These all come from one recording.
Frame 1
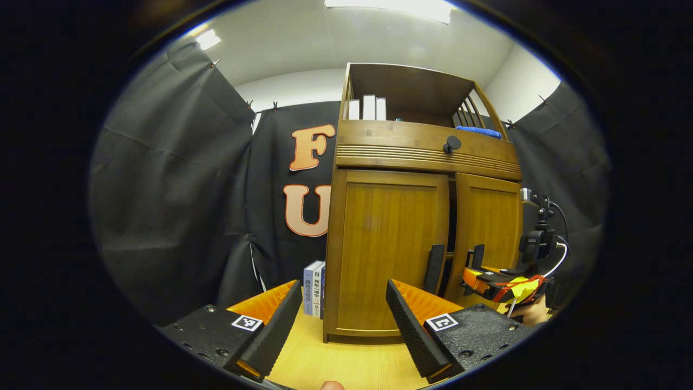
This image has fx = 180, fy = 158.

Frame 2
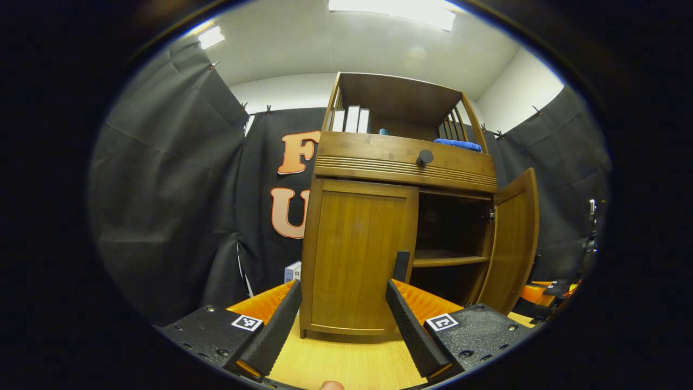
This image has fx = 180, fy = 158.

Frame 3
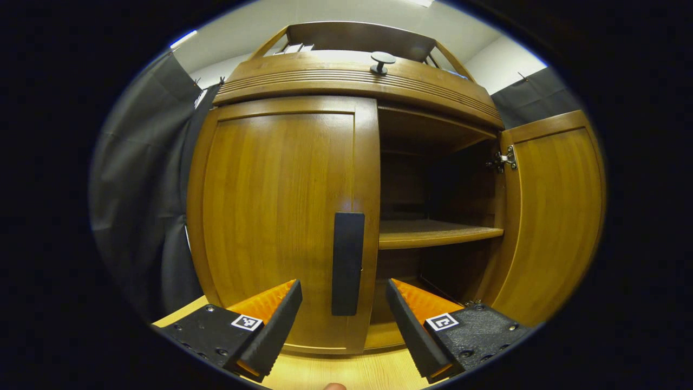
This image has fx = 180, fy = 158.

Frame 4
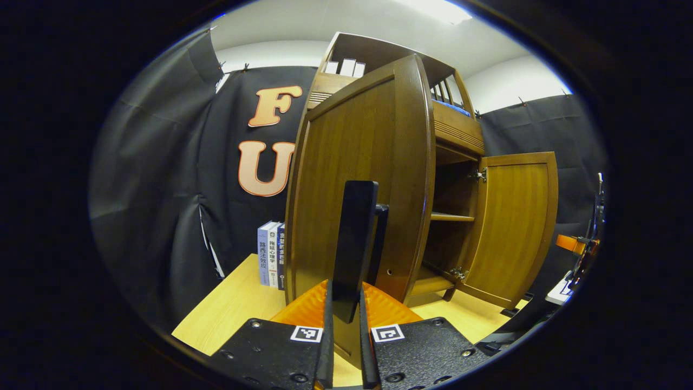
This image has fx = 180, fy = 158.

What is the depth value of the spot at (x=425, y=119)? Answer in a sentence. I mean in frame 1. The camera is separated from the spot at (x=425, y=119) by 78.2 centimeters.
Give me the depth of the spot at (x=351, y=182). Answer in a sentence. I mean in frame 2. From where the picture was taken, the spot at (x=351, y=182) is about 42.3 centimeters away.
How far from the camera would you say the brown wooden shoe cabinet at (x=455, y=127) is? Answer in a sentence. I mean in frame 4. The camera is separated from the brown wooden shoe cabinet at (x=455, y=127) by 39.5 centimeters.
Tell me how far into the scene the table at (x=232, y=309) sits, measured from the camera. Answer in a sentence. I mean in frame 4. The table at (x=232, y=309) is at a depth of 31.8 centimeters.
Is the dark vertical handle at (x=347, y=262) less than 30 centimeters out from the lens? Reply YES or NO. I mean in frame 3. YES
